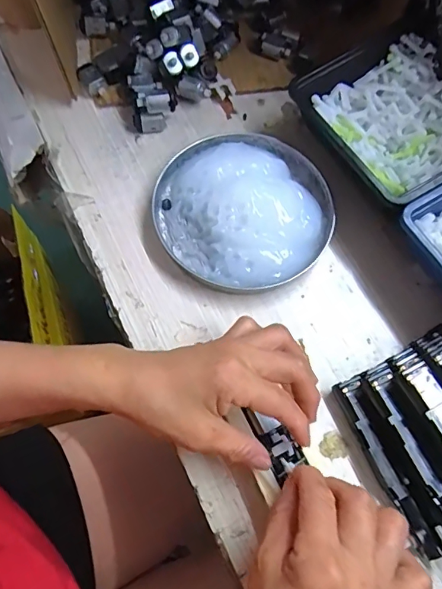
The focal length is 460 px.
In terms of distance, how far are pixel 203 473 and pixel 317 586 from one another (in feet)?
0.383

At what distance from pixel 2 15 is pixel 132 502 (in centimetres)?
50.9

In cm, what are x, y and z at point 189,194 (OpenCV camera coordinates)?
(-2.6, -8.3, 38.4)

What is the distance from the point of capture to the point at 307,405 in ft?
0.964

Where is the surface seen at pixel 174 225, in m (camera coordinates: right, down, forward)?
(-0.039, -0.058, 0.386)

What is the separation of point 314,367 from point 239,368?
0.359 ft

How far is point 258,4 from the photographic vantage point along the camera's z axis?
46.5 cm

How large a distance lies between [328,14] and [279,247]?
0.864ft

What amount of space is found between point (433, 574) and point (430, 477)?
0.072 meters

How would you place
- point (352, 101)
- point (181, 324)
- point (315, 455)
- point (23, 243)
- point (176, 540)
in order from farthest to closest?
point (23, 243) → point (176, 540) → point (352, 101) → point (181, 324) → point (315, 455)

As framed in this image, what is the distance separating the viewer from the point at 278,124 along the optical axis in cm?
43.1

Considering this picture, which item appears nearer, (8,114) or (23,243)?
(8,114)

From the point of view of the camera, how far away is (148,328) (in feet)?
1.163

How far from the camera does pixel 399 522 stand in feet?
0.814

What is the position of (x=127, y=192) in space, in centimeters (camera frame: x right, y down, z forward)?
(-8.0, -8.8, 39.4)

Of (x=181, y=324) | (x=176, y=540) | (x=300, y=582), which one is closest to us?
(x=300, y=582)

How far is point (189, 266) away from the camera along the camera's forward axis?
0.367 metres

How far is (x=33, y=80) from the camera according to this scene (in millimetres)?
433

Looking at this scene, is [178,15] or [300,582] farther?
[178,15]

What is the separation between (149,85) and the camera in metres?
0.421

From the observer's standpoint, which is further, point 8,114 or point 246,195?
point 8,114

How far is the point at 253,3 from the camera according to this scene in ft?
1.520

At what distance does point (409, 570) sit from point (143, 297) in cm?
24.4
